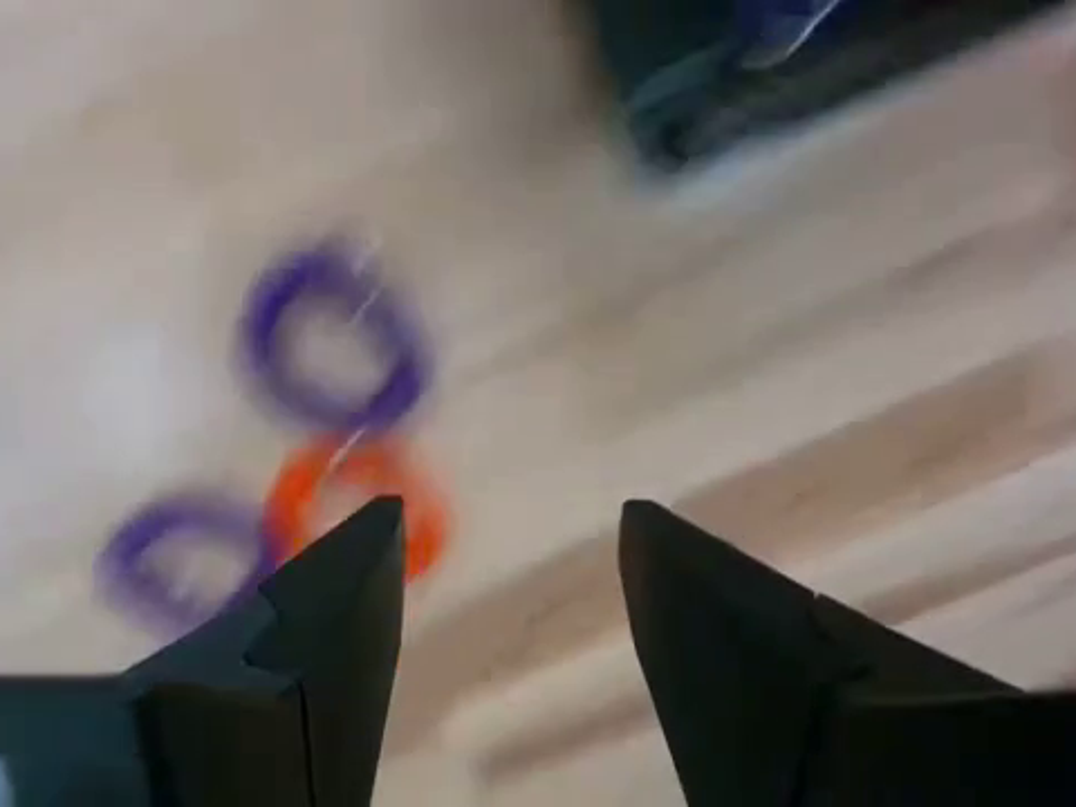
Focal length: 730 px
Set the gripper width for the purple keychain seen at (317, 276): how wide is it? (in meters) Round it.
=> 0.06 metres
